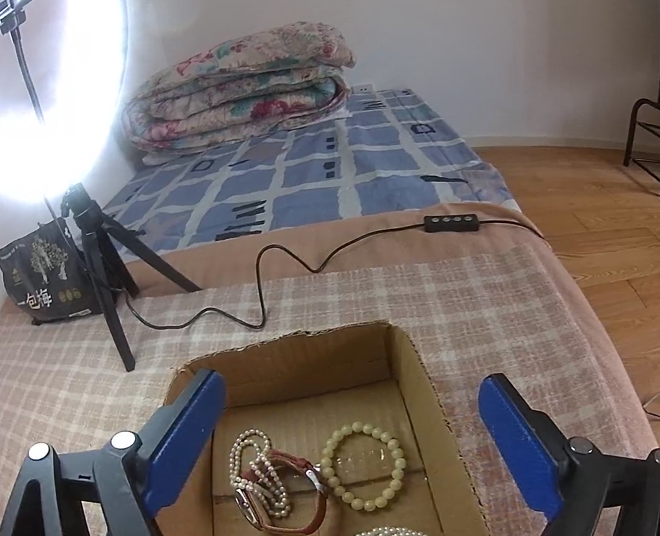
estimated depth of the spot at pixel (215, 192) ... 26 inches
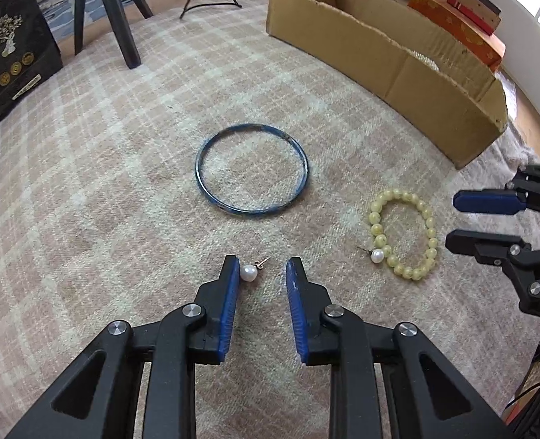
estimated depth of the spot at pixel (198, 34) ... 8 inches
